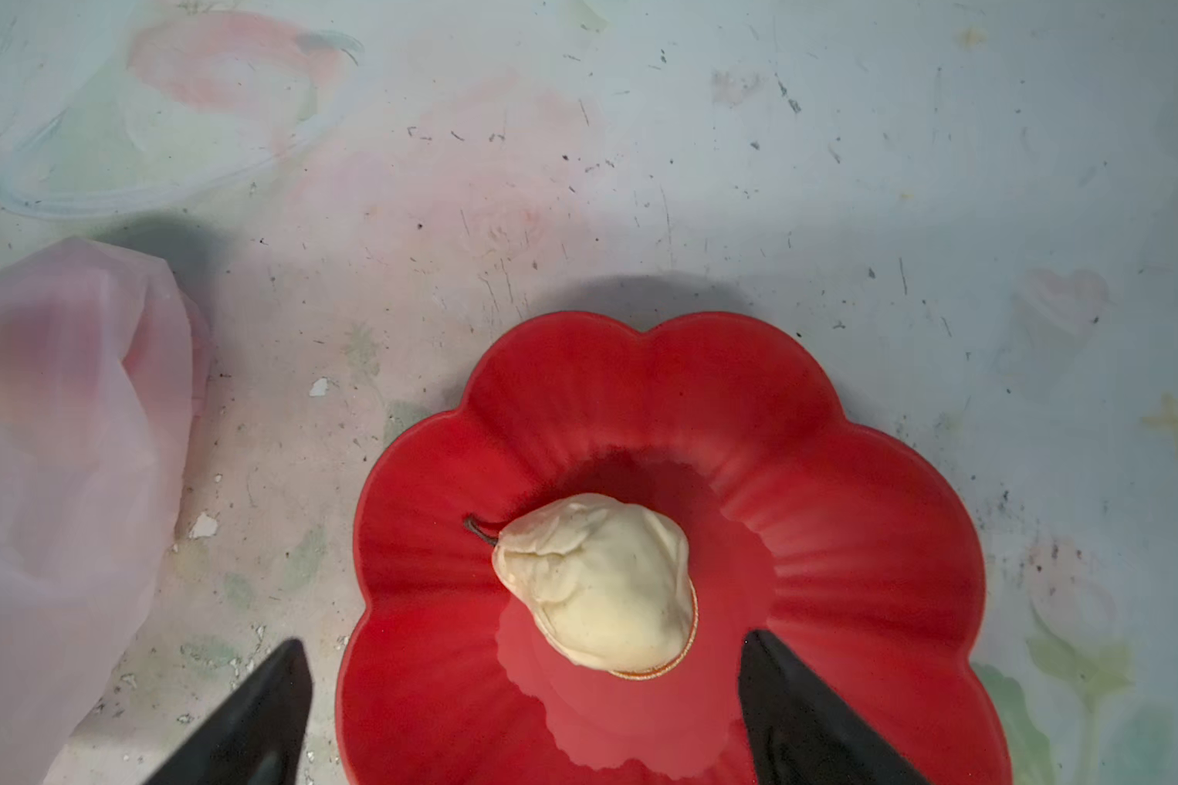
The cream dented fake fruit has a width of 7 cm.
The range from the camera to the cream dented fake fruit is 20 cm.
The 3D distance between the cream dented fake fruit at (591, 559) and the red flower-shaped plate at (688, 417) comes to 9 cm.
